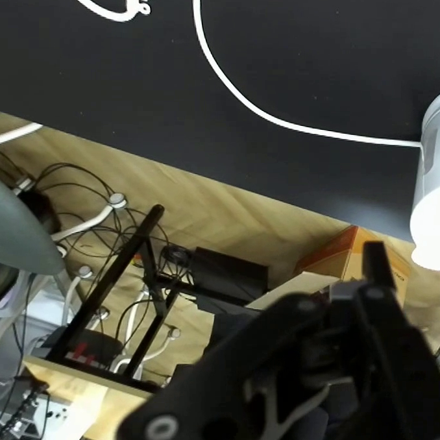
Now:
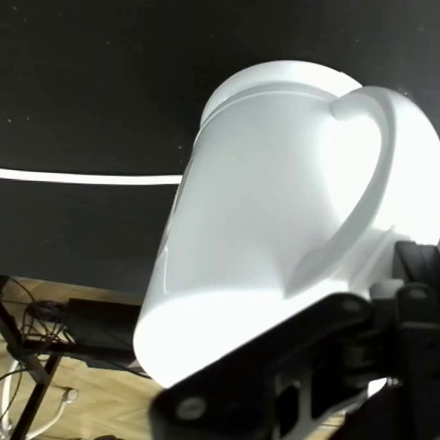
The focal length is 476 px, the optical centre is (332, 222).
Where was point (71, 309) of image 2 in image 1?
[197, 255]
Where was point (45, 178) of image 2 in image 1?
[319, 132]
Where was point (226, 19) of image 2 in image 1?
out of view
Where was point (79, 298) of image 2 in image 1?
[204, 248]
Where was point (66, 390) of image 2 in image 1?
[171, 328]
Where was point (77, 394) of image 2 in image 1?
[179, 333]
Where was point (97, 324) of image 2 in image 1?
[217, 271]
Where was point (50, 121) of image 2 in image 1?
[339, 100]
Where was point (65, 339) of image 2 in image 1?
[186, 281]
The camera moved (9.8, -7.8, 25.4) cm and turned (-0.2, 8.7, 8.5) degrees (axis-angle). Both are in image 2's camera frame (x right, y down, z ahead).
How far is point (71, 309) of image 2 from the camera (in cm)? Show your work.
Match in image 1: (197, 255)
Lens distortion: small
Without the rotation = (197, 255) rotated by (0.2, -8.7, -8.5) degrees = (122, 281)
Disparity in x = 122 - 71 = 51 px
Pixels from centre = 122 - 332 = -210 px
Depth = (focal length * move right - pixels from centre * move ahead) / disparity = (476 * 9.8 - (-210) * 25.4) / 51 = (4664.8 - (-5334)) / 51 = 9998.8 / 51 = 196.1 cm
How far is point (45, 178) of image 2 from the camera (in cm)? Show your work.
Match in image 1: (319, 132)
Lens distortion: small
Without the rotation = (319, 132) rotated by (0.2, -8.7, -8.5) degrees = (232, 137)
Disparity in x = 232 - 45 = 187 px
Pixels from centre = 232 - 332 = -100 px
Depth = (focal length * move right - pixels from centre * move ahead) / disparity = (476 * 9.8 - (-100) * 25.4) / 187 = (4664.8 - (-2540)) / 187 = 7204.8 / 187 = 38.5 cm
